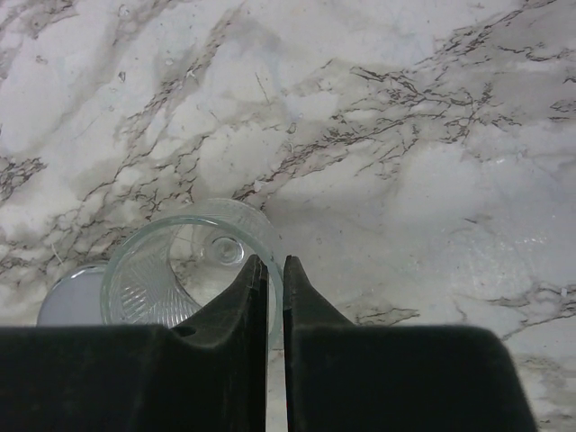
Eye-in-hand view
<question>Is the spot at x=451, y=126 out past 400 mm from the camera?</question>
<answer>no</answer>
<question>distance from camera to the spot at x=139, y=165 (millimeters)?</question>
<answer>The depth is 263 mm.</answer>
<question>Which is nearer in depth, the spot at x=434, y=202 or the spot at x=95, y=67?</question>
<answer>The spot at x=434, y=202 sits closer.</answer>
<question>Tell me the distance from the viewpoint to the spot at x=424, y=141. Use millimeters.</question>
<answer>About 206 mm.</answer>
